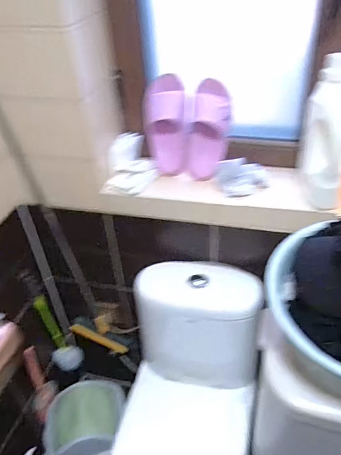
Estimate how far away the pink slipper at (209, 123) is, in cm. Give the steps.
Edge pixels: (216, 80), (202, 180)
True size parallel to the image plane ≈ 26.5 cm
Size in pixels = √((216 - 202)² + (180 - 80)²) = 101 px
Focal length ≈ 400 px
Distance = focal length × true size / size in pixels = 400 × 26.5 / 101 = 105.0 cm
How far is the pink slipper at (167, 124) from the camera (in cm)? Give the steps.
Edge pixels: (165, 74), (166, 175)
True size parallel to the image plane ≈ 27.0 cm
Size in pixels = √((166 - 165)² + (175 - 74)²) = 101 px
Distance = focal length × true size / size in pixels = 400 × 27.0 / 101 = 106.9 cm
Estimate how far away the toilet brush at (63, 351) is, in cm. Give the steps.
Edge pixels: (33, 299), (80, 367)
True size parallel to the image plane ≈ 28.4 cm
Size in pixels = √((80 - 33)² + (367 - 299)²) = 83 px
Distance = focal length × true size / size in pixels = 400 × 28.4 / 83 = 136.9 cm
